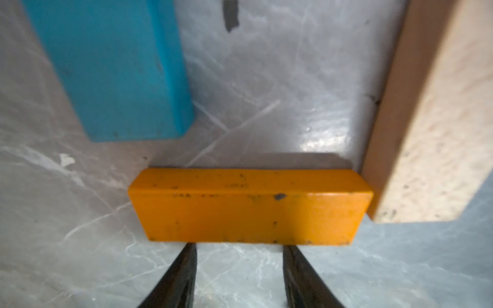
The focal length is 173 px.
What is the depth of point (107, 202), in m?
0.085
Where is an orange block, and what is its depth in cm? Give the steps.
Position in the image: (248, 210)
Endpoints: (132, 204), (367, 208)
Size in pixels = √((367 − 132)² + (208 − 204)²) = 235 px
Actual size ≈ 8.6 cm
Depth = focal length × actual size / size in pixels = 173 × 8.6 / 235 = 6.3 cm
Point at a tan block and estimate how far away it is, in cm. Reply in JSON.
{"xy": [426, 133], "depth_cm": 4.9}
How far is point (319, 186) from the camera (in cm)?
6.2
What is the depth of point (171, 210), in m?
0.065
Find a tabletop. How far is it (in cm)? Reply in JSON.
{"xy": [280, 93], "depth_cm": 5.8}
